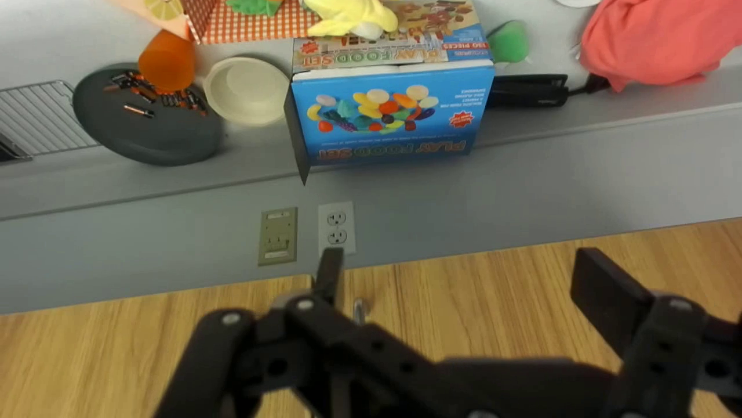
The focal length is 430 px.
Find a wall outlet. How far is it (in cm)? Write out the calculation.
Position in the image: (336, 219)
Opposite edges: (318, 229), (354, 227)
Apparent size = sqrt((354 - 318)^2 + (229 - 227)^2) = 36 px
Actual size ≈ 6.5 cm
Depth = focal length * actual size / apparent size = 430 * 6.5 / 36 = 77.6 cm
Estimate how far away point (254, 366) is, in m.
0.110
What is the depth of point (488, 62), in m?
0.568
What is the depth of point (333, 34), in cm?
55.4
